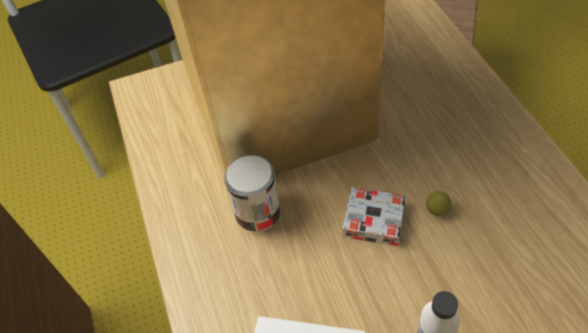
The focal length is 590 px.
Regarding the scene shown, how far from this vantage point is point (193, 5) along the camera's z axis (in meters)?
0.69

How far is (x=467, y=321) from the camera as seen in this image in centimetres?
82.9

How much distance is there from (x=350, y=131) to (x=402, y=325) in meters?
0.33

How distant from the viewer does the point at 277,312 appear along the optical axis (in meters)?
0.86

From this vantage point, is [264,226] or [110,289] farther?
[110,289]

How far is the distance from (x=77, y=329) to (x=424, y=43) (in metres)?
1.15

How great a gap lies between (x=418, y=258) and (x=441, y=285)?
5.2 cm

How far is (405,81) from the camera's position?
111.5 centimetres

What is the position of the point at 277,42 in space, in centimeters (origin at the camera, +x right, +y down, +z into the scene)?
(-2.2, -16.5, 78.3)

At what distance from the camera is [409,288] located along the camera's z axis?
86.5 centimetres

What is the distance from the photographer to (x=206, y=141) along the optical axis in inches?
41.82

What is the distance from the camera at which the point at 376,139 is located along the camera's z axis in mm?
1036

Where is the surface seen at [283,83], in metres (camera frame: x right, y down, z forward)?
(-0.015, -0.120, 0.845)

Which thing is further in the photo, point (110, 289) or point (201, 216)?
point (110, 289)

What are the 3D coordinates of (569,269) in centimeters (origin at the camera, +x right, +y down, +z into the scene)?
(40.7, 15.2, 86.2)

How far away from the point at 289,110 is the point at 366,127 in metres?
0.17

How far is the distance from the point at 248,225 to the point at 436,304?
1.123 feet

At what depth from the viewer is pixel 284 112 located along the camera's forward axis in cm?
89.2

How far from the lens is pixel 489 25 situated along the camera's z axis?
7.903 ft

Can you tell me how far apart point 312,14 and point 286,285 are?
395 millimetres
